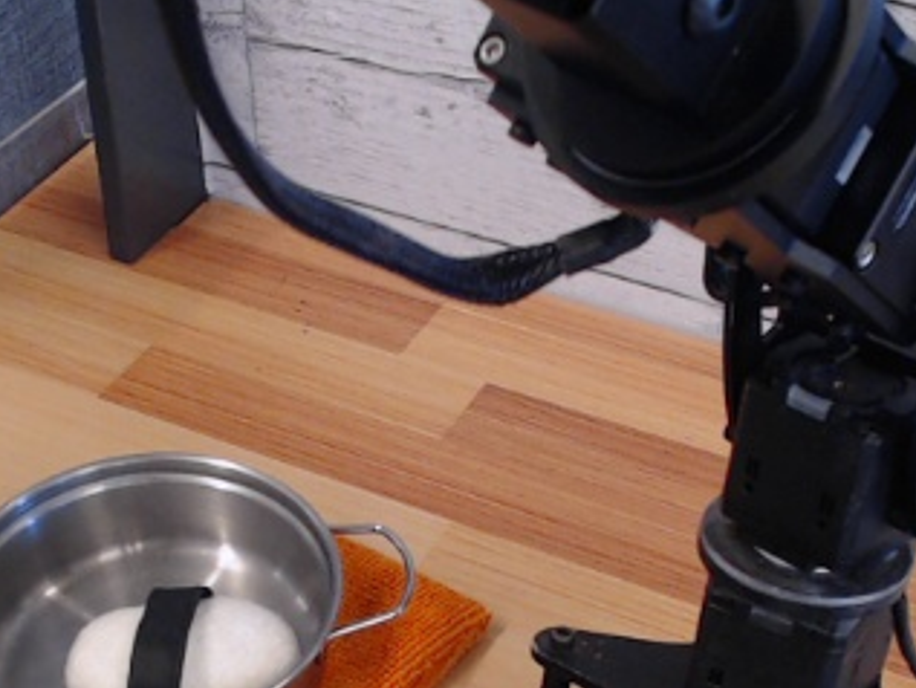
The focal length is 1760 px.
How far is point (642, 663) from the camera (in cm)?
37.2
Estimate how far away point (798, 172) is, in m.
0.224
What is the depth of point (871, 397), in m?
0.308
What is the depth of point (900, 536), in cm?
32.8
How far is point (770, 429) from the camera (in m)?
0.315
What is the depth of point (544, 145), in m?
0.268
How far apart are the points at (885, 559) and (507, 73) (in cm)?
12.5
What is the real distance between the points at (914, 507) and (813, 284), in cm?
5.8
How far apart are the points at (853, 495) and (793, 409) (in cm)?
1.9
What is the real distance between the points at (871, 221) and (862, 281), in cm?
0.9
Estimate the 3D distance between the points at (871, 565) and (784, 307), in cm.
5.0
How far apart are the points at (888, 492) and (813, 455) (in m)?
0.016
